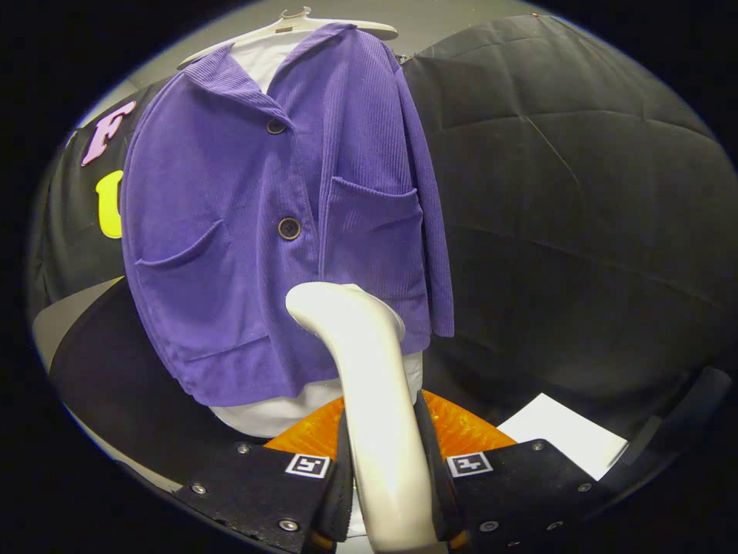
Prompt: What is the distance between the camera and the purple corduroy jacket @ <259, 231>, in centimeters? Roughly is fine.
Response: Approximately 21 cm.

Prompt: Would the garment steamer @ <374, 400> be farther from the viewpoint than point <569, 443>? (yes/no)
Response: No.

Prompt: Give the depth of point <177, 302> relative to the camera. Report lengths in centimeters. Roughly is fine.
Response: Approximately 21 cm.

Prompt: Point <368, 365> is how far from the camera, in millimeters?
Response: Approximately 118 mm.

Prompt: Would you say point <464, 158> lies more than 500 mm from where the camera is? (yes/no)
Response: Yes.

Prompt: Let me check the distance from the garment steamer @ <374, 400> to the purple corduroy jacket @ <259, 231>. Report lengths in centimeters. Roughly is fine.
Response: Approximately 19 cm.

